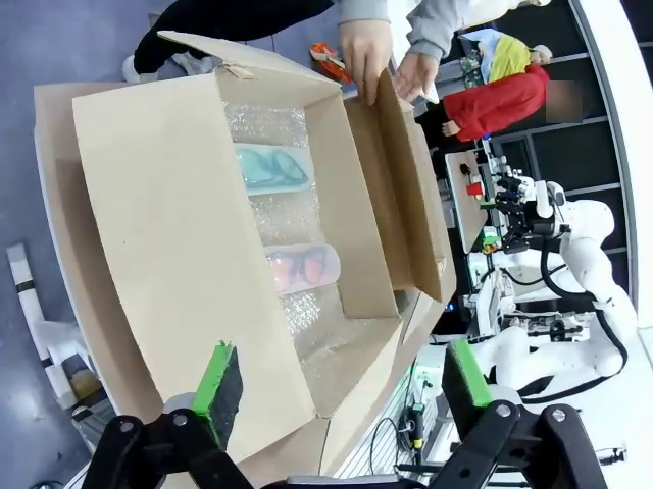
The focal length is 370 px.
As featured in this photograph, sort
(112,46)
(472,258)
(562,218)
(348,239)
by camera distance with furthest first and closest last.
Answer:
(472,258) → (112,46) → (562,218) → (348,239)

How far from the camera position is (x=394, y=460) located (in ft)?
3.332

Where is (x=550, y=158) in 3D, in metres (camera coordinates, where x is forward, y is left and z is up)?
(4.116, -2.936, 1.206)

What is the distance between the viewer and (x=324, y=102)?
51.6 centimetres

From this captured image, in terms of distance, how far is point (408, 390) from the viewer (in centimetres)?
115.1

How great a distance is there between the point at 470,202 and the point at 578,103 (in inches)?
114.43

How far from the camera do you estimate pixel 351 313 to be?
0.589m

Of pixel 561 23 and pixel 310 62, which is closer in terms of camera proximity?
pixel 310 62

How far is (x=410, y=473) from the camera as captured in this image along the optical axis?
1.024m

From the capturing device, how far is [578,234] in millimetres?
719

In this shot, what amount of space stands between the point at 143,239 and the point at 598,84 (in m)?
5.222

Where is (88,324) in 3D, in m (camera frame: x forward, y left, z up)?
(0.268, 0.204, -0.064)

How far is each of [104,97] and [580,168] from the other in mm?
5151

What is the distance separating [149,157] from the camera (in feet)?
0.840

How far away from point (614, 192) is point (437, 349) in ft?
14.085

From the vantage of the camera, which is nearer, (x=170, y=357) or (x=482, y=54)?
(x=170, y=357)

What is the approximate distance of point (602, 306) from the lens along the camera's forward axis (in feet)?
2.410

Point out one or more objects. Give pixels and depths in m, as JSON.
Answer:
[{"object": "pink case", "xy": [303, 267], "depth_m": 0.515}, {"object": "mint-green case", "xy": [273, 168], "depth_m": 0.477}]
